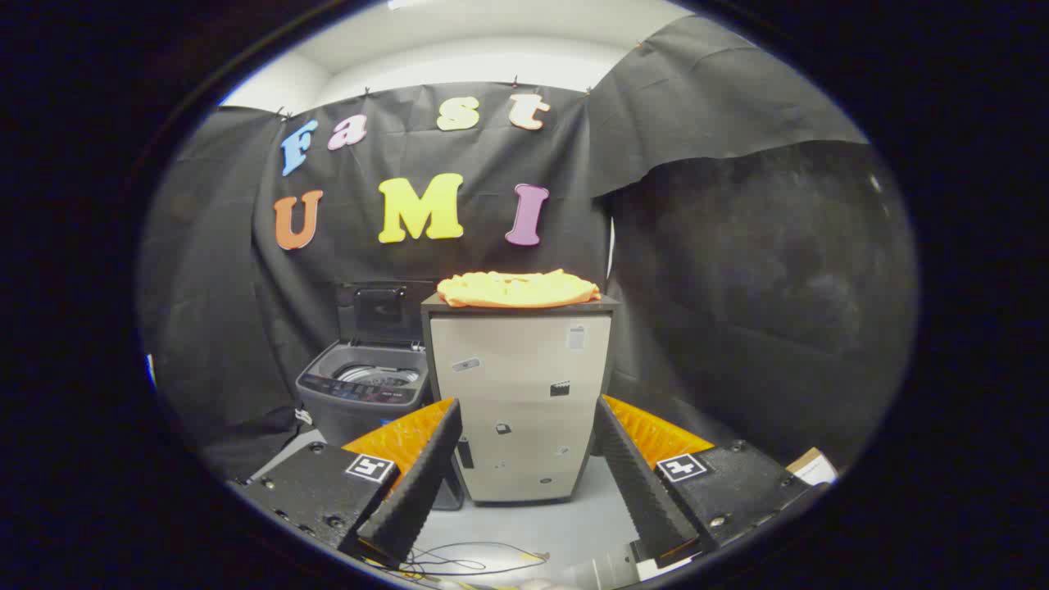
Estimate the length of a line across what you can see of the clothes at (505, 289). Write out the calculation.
Real size ≈ 31.1 cm
Edge pixels: (437, 292), (598, 287)
Size in pixels = √((598 - 437)² + (292 - 287)²) = 161 px
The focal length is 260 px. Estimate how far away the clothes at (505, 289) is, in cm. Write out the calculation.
Depth = focal length · real size / size in pixels = 260 · 31.1 / 161 = 50.2 cm
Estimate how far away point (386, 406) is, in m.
0.475
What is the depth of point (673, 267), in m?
0.717
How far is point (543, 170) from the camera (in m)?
1.009
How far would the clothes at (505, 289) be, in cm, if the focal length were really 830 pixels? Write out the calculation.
Depth = focal length · real size / size in pixels = 830 · 31.1 / 161 = 160.3 cm
